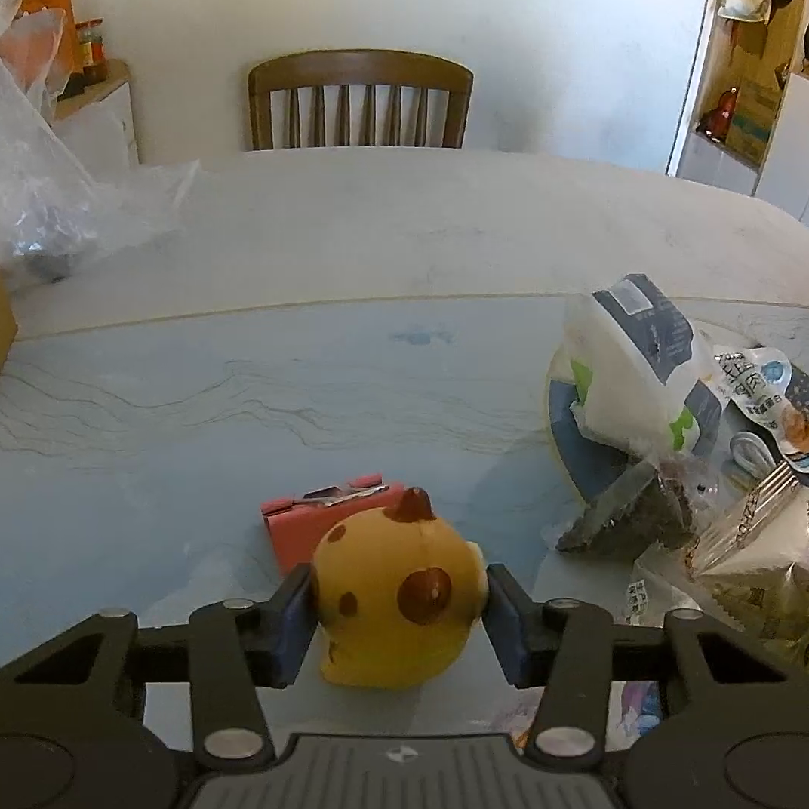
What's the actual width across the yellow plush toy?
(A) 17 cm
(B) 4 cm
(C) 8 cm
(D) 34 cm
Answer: B
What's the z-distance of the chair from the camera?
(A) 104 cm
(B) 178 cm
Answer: A
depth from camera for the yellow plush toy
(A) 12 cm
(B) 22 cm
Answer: A
